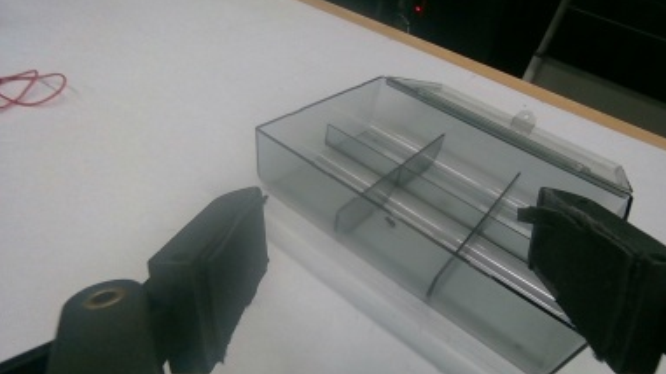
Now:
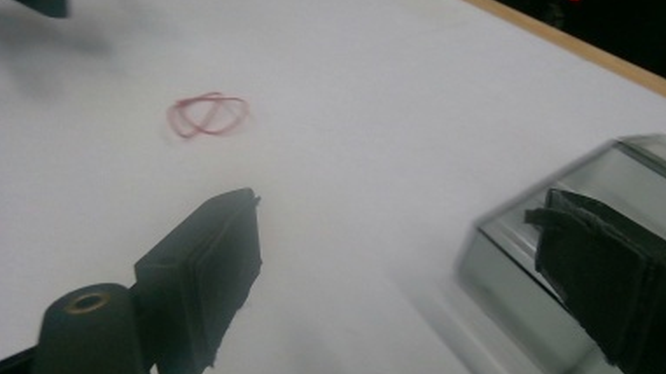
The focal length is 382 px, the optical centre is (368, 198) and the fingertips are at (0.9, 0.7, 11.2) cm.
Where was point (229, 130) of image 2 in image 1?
[47, 101]
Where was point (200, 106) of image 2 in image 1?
[15, 84]
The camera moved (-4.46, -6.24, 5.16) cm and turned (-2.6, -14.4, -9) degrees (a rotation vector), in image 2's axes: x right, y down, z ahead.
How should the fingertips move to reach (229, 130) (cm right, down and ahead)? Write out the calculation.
Same point in image 1: (47, 101)
Lens distortion: small
Corrected for the turn = (47, 101) rotated by (2.6, 14.4, 9) degrees = (198, 62)
Parallax in y = 62 - 130 = -68 px
Pixels from centre = 62 - 198 = -136 px
Depth = (focal length * move down - pixels from centre * move ahead) / parallax = (382 * (-6.24) - (-136) * 5.16) / (-68) = (-2383.68 - (-701.76)) / (-68) = -1681.92 / (-68) = 24.7 cm
Right of the camera = (x - centre x) * depth / focal length = (229 - 368) * 24.7 / 382 = -9.0 cm
Down from the camera = (y - centre y) * depth / focal length = (130 - 198) * 24.7 / 382 = -4.4 cm
Offset = (right, down, depth) - fingertips = (-9.0, -4.4, 24.7) - (0.9, 0.7, 11.2) = (-9.9, -5.1, 13.5) cm
If I closed now, would that point be between the fingertips? no
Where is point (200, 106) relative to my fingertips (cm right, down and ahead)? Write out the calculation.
Same point in image 1: (15, 84)
Lens distortion: small
Corrected for the turn = (15, 84) rotated by (2.6, 14.4, 9) degrees = (177, 46)
Parallax in y = 46 - 106 = -60 px
Pixels from centre = 46 - 198 = -152 px
Depth = (focal length * move down - pixels from centre * move ahead) / parallax = (382 * (-6.24) - (-152) * 5.16) / (-60) = (-2383.68 - (-784.32)) / (-60) = -1599.36 / (-60) = 26.7 cm
Right of the camera = (x - centre x) * depth / focal length = (200 - 368) * 26.7 / 382 = -11.7 cm
Down from the camera = (y - centre y) * depth / focal length = (106 - 198) * 26.7 / 382 = -6.4 cm
Offset = (right, down, depth) - fingertips = (-11.7, -6.4, 26.7) - (0.9, 0.7, 11.2) = (-12.6, -7.1, 15.5) cm
If I closed now, would that point be between the fingertips? no
